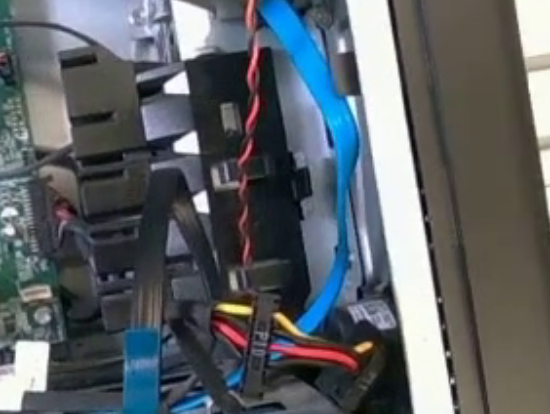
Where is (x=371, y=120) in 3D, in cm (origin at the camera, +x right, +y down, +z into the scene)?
(2.4, -2.2, 20.5)

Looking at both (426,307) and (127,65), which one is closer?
(426,307)

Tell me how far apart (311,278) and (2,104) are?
162 millimetres

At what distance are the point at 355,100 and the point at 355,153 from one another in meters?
0.014

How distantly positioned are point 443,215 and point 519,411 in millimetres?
55

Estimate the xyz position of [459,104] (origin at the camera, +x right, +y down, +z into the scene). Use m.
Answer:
(0.046, -0.025, 0.208)

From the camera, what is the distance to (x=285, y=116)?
269 mm

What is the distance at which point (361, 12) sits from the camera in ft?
0.676

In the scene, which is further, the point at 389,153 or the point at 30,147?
the point at 30,147

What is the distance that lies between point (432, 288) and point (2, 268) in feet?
0.654

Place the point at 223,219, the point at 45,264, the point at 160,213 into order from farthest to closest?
1. the point at 45,264
2. the point at 223,219
3. the point at 160,213

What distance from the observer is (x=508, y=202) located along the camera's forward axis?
210mm

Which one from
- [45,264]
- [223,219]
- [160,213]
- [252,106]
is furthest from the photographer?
[45,264]

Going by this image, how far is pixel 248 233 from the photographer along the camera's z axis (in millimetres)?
259

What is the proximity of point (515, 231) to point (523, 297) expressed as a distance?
0.017 metres

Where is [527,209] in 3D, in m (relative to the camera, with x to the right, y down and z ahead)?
(0.064, 0.001, 0.212)

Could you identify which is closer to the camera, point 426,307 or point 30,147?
point 426,307

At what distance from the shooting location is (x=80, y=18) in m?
0.347

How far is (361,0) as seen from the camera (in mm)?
206

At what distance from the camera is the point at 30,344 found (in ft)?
0.889

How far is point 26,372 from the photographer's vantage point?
26.8 centimetres

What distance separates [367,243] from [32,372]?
13.1cm

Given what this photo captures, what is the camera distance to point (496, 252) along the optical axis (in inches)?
8.18
